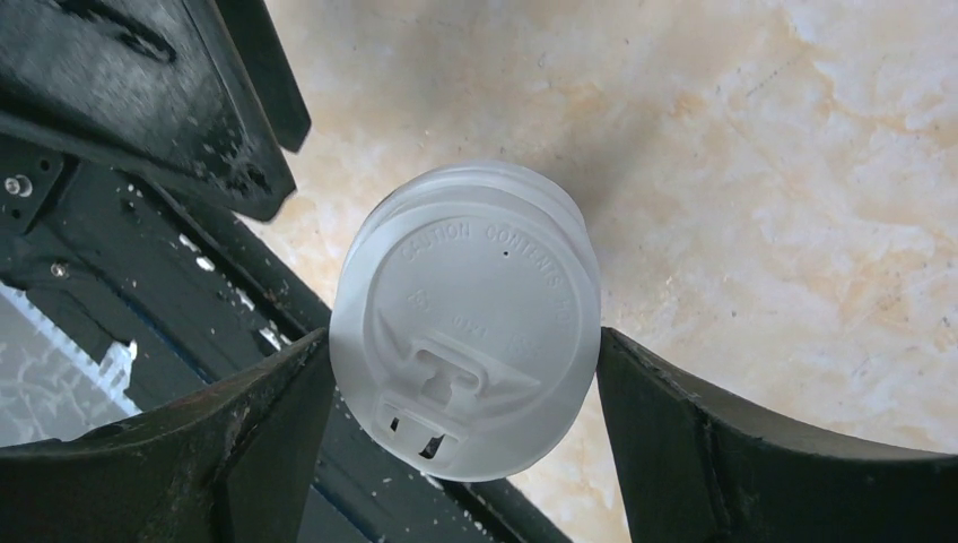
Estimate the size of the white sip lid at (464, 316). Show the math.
Physical span ≈ 8.8 cm
Endpoints: (464, 164), (464, 480)
Span in the image = 480 - 164 = 316 px
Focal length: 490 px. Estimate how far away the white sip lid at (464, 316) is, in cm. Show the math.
Depth = focal length * physical span / span in the image = 490 * 8.8 / 316 = 13.6 cm
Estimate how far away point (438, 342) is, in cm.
13.3
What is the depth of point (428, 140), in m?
0.255
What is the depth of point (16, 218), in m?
0.301
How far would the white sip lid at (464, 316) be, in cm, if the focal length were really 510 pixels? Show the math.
Depth = focal length * physical span / span in the image = 510 * 8.8 / 316 = 14.2 cm
